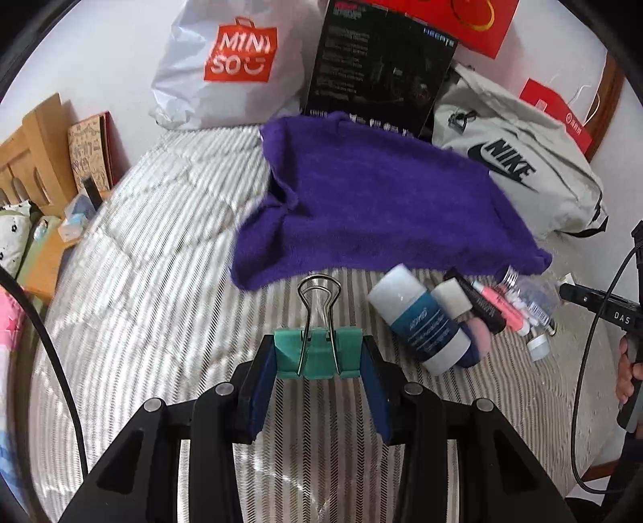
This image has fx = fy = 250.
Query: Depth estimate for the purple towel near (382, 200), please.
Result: 0.243 m
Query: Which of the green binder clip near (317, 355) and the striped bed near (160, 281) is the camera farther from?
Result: the striped bed
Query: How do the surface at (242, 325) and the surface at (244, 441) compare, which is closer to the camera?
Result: the surface at (244, 441)
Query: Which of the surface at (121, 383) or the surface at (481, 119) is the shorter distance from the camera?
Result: the surface at (121, 383)
